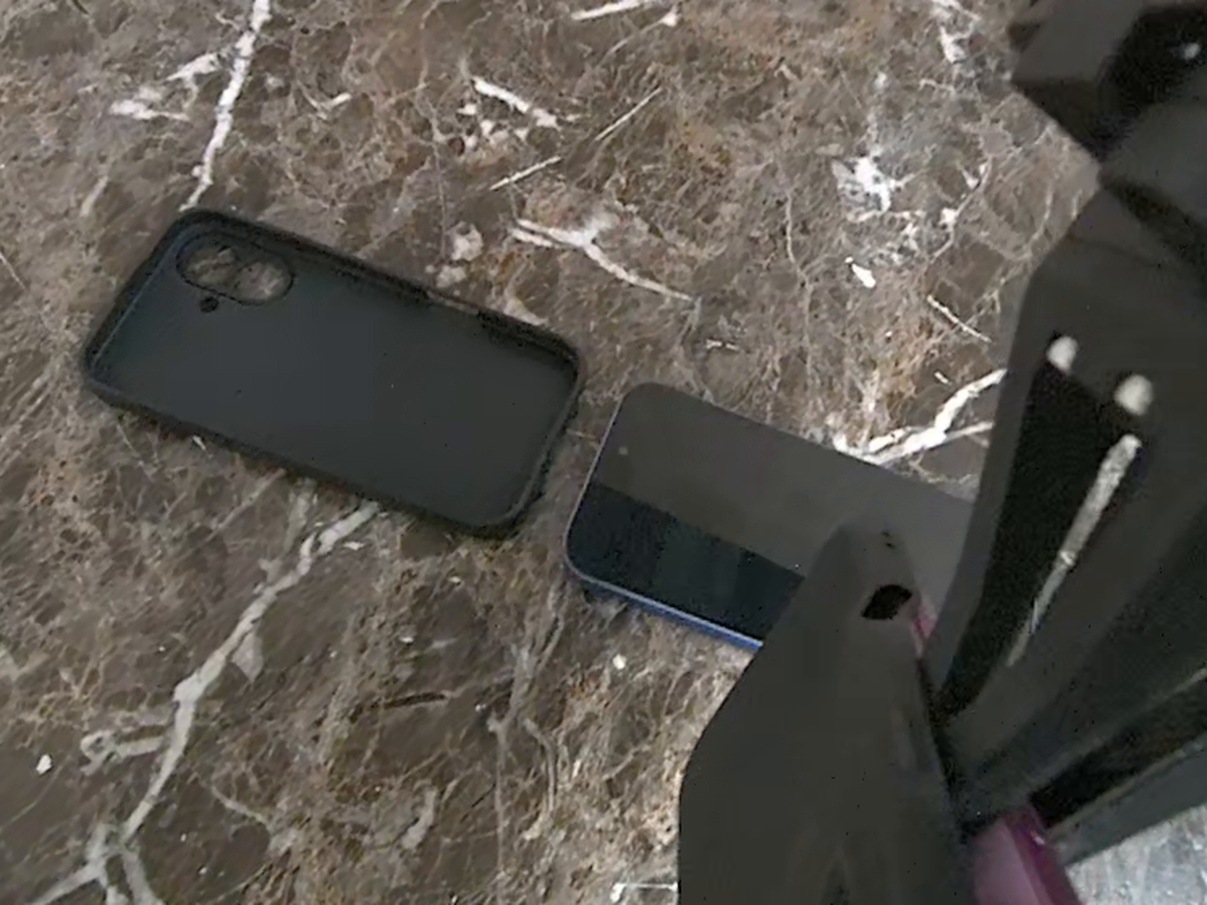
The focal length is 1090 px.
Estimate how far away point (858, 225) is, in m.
0.419
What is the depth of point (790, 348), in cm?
38.7
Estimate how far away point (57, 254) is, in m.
0.368
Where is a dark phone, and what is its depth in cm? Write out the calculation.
Position in the image: (706, 518)
Endpoints: (728, 638), (803, 439)
Apparent size = √((803 - 728)² + (638 - 439)²) = 213 px
True size ≈ 6.8 cm
Depth = focal length × true size / apparent size = 1090 × 6.8 / 213 = 34.8 cm
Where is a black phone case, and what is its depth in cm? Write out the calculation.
Position in the image: (371, 384)
Endpoints: (122, 289), (554, 450)
Apparent size = √((554 - 122)² + (450 - 289)²) = 461 px
True size ≈ 15.3 cm
Depth = focal length × true size / apparent size = 1090 × 15.3 / 461 = 36.2 cm
